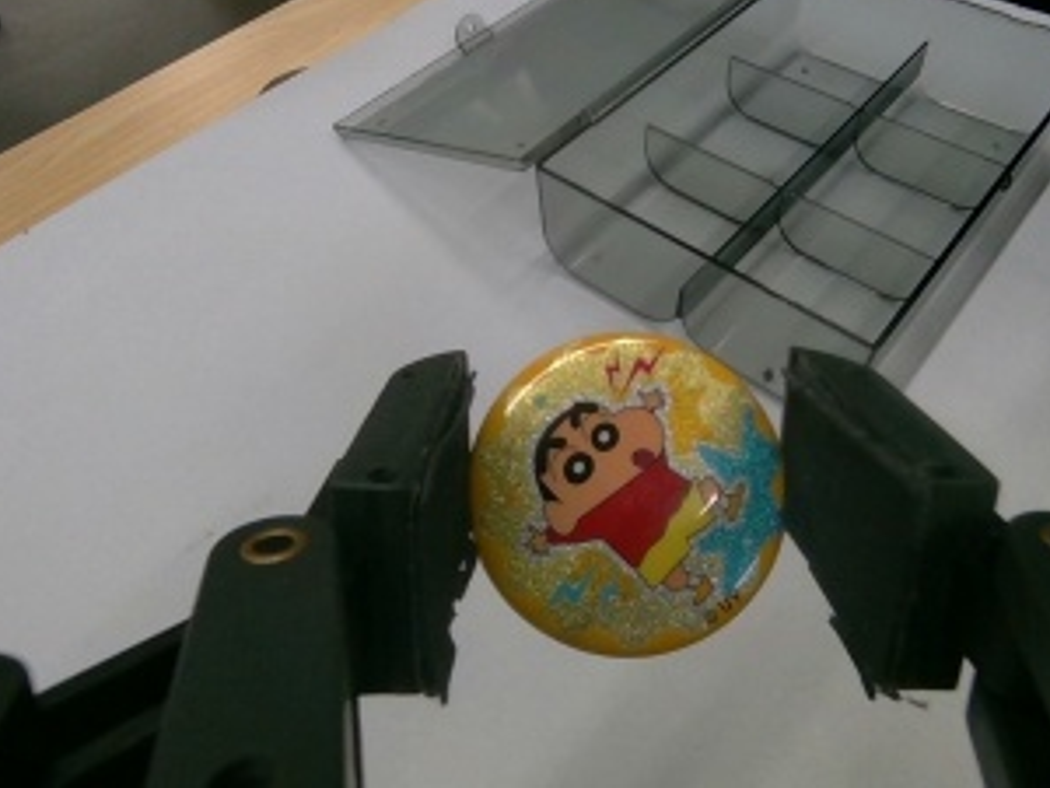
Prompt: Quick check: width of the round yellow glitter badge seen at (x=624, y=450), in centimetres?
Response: 3.6 cm.

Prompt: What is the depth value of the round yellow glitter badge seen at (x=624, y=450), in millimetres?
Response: 89 mm.

